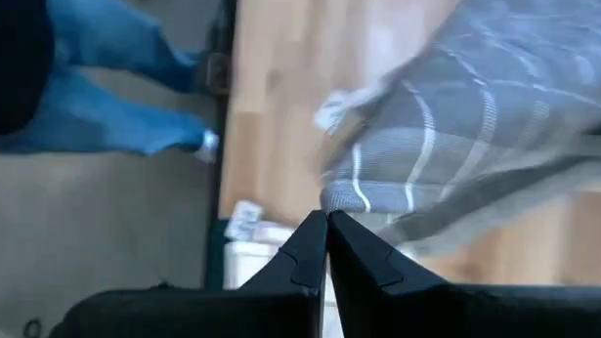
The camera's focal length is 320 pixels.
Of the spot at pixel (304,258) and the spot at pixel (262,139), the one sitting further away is the spot at pixel (262,139).
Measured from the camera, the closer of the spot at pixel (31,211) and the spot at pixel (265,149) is the spot at pixel (265,149).
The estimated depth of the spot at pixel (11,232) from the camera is fifty-seven inches.
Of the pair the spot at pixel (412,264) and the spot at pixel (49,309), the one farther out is the spot at pixel (49,309).
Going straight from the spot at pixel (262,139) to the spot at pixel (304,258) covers fourteen inches.
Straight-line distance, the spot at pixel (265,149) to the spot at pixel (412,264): fifteen inches.
